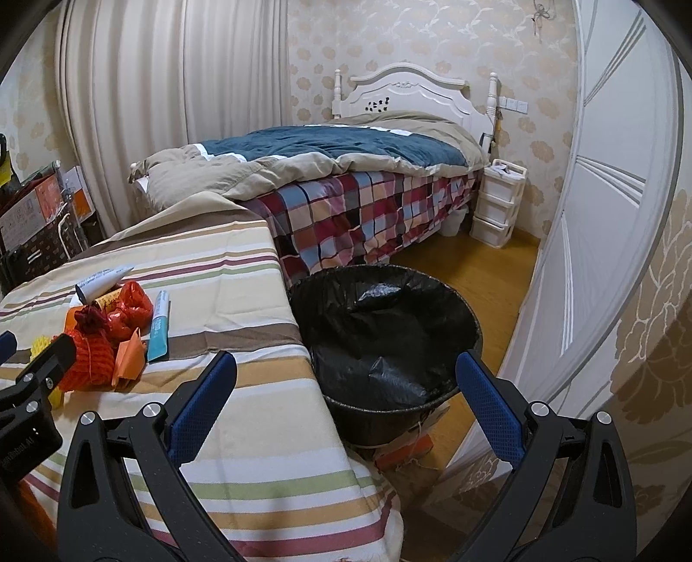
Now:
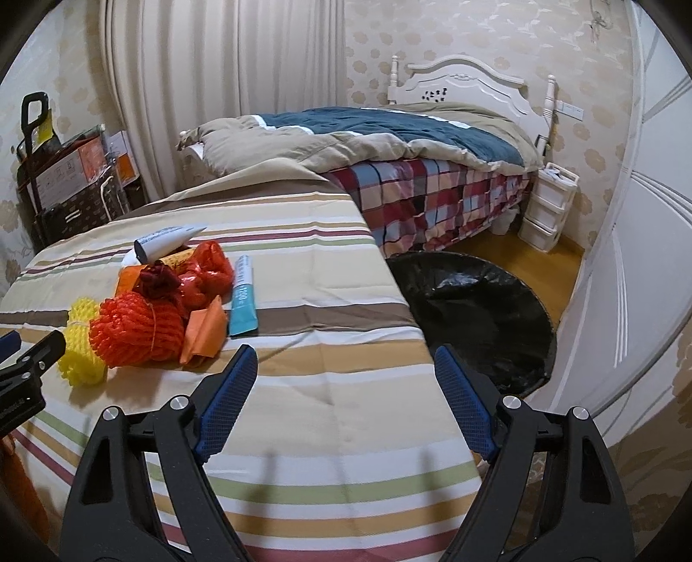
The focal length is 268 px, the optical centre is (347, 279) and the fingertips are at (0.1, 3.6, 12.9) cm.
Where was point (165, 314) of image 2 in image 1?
[98, 346]
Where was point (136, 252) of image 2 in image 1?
[77, 294]
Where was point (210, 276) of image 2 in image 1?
[132, 311]
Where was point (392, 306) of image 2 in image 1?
[278, 326]
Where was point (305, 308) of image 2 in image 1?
[205, 333]
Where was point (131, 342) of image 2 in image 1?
[75, 370]
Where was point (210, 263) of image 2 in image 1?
[131, 300]
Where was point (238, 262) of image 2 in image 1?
[157, 297]
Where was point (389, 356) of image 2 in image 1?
[269, 372]
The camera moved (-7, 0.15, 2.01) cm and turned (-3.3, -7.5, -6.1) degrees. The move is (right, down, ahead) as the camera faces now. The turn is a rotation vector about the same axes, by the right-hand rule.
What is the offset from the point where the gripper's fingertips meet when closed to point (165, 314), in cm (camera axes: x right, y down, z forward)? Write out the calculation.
In image 1: (98, 346)
Lens distortion: too large to triangulate
Depth: about 16.0 cm
Right of the camera: about -13.1 cm
Down from the camera: about 2.6 cm
Offset = (right, down, depth) - fingertips = (-13.1, 2.6, 16.0) - (0.1, 3.6, 12.9) = (-13.2, -1.0, 3.1) cm
Between the fingers? no
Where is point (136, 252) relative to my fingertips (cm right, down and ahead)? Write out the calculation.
In image 1: (77, 294)
Lens distortion: too large to triangulate
Depth: about 19.9 cm
Right of the camera: about -20.6 cm
Down from the camera: about -2.6 cm
Offset = (right, down, depth) - fingertips = (-20.6, -2.6, 19.9) - (0.1, 3.6, 12.9) = (-20.7, -6.2, 7.0) cm
Between the fingers? no
